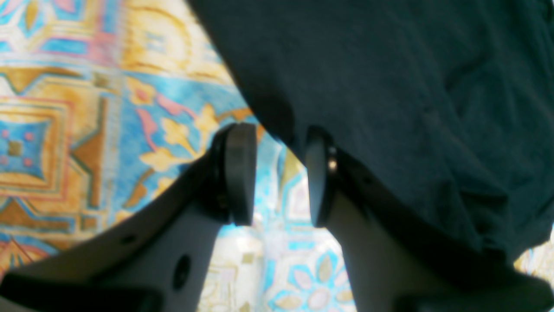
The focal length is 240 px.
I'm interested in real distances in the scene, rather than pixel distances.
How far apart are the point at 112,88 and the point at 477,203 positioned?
23.7cm

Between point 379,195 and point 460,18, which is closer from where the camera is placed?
point 379,195

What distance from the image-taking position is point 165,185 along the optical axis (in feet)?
0.431

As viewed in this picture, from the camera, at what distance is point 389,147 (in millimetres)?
150

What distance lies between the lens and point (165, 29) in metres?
0.123

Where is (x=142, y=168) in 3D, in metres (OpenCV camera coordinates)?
(-0.072, 0.007, 0.127)

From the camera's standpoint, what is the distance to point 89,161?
0.396 ft

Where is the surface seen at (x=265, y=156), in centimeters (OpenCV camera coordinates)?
(-0.7, 0.0, 14.3)

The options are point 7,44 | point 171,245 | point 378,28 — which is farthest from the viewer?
point 378,28

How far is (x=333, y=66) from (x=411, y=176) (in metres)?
0.087

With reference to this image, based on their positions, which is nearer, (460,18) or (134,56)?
(134,56)

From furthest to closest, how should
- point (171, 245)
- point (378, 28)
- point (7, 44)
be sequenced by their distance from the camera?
point (378, 28), point (7, 44), point (171, 245)

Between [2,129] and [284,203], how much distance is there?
0.481ft

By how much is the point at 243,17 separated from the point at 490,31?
0.179m

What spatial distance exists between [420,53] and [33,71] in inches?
8.53

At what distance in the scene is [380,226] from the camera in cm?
6.1

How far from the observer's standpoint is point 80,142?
11.9 centimetres

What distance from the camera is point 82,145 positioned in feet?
0.391

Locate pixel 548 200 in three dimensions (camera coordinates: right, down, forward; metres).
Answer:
(0.215, 0.035, 0.184)

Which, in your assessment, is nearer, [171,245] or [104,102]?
[171,245]

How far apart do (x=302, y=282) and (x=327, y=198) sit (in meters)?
0.097

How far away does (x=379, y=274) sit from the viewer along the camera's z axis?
6.4 centimetres

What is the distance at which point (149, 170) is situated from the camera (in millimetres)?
128
